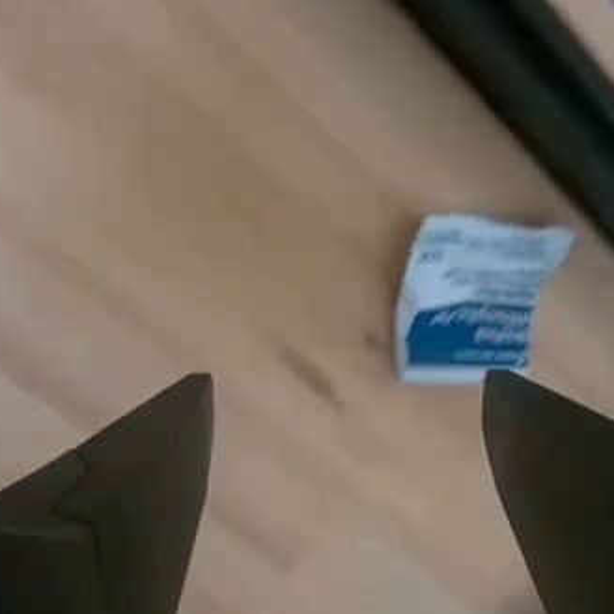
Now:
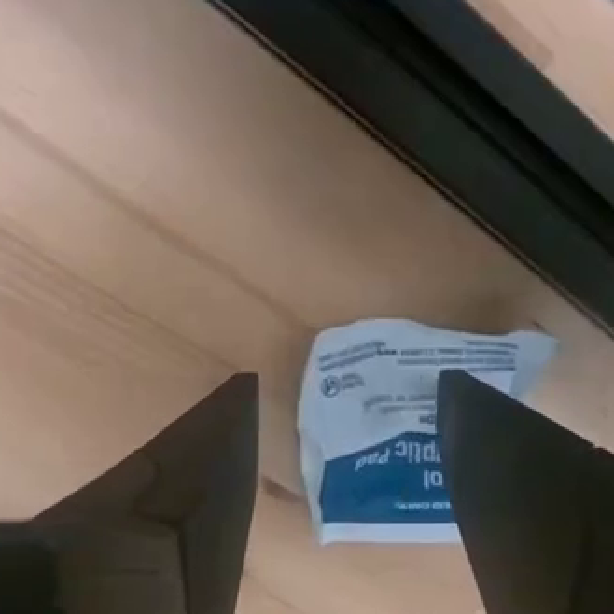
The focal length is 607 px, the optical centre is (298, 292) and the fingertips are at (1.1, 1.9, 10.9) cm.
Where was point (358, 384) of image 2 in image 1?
[442, 258]
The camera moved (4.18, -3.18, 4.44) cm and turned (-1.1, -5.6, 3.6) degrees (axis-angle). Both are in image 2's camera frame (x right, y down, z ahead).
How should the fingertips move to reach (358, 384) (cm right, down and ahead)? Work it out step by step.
Match in image 1: (442, 258)
Lens distortion: small
Corrected for the turn = (442, 258) rotated by (1.1, 5.6, -3.6) degrees = (504, 234)
Disparity in y = 234 - 384 = -150 px
Pixels from centre = 234 - 292 = -58 px
Depth = (focal length × move down - pixels from centre × move ahead) / disparity = (607 × (-3.18) - (-58) × 4.44) / (-150) = (-1930.26 - (-257.52)) / (-150) = -1672.74 / (-150) = 11.2 cm
Right of the camera = (x - centre x) × depth / focal length = (358 - 298) × 11.2 / 607 = 1.1 cm
Down from the camera = (y - centre y) × depth / focal length = (384 - 292) × 11.2 / 607 = 1.7 cm
Offset = (right, down, depth) - fingertips = (1.1, 1.7, 11.2) - (1.1, 1.9, 10.9) = (0.0, -0.2, 0.3) cm
Between the fingers? yes
